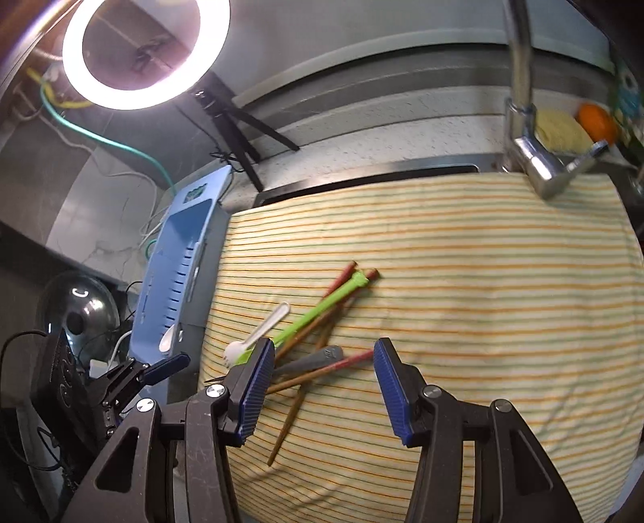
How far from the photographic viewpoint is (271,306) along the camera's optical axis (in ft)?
0.868

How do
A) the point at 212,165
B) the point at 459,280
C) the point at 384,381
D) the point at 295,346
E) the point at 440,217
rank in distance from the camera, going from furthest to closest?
the point at 212,165, the point at 295,346, the point at 440,217, the point at 459,280, the point at 384,381

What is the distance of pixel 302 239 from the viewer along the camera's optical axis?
0.275m

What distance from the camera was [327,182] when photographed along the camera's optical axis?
1.105 ft

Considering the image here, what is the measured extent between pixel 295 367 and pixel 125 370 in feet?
0.580

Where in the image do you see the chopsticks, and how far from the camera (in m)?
(317, 374), 0.204 m

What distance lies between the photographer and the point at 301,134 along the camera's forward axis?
1.235ft

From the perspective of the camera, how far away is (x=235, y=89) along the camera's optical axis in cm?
34.0

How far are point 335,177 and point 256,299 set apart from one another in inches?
7.87

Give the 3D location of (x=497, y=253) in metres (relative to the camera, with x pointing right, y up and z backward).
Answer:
(0.146, 0.022, -0.171)

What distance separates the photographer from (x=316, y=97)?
1.021 ft

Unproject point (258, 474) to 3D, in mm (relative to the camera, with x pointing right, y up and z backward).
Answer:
(-69, -206, -197)

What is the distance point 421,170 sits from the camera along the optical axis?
27.1 cm

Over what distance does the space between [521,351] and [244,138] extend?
48.3 centimetres

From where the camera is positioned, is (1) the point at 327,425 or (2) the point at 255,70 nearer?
(1) the point at 327,425

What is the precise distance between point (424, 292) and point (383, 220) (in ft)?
0.277

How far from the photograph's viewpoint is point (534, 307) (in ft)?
0.465

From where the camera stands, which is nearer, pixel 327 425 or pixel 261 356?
pixel 261 356
